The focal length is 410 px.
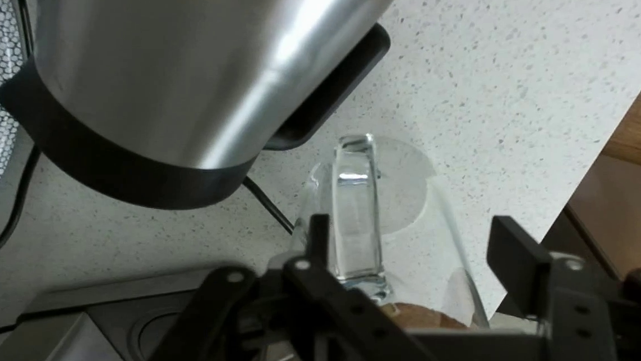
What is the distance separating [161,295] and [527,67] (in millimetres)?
357

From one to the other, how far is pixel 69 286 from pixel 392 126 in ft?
1.212

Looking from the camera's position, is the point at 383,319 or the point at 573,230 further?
the point at 573,230

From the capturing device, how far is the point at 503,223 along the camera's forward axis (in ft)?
0.498

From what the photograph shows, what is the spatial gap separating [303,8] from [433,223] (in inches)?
9.39

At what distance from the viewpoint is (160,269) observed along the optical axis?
409mm

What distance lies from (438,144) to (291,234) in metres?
0.149

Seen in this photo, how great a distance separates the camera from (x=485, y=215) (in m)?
0.349

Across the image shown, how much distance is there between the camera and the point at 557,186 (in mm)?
329

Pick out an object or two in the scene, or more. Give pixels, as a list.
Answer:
- lid (422, 316)

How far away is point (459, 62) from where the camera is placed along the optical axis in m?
0.290

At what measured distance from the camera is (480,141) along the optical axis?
0.317 meters

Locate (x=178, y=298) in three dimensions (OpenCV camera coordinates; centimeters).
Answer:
(-13.0, 10.9, 37.9)

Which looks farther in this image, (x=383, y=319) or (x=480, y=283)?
(x=480, y=283)

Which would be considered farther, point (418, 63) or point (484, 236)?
point (484, 236)

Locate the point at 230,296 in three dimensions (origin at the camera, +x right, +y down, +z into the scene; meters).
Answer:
(-0.023, 0.029, 0.104)

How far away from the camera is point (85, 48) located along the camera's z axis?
6.96 inches

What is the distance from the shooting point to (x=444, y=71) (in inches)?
11.55
